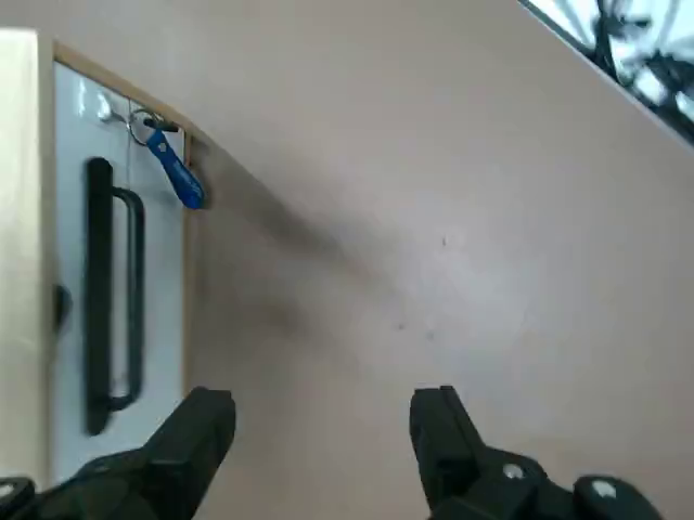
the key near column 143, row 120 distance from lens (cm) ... 35
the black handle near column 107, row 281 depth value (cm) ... 32
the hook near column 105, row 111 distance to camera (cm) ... 30
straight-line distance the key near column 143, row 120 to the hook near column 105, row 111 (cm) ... 5
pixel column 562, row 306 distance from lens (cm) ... 44
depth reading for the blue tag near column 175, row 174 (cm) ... 37
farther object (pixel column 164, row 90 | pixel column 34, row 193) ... pixel column 164, row 90
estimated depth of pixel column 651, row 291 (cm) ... 44
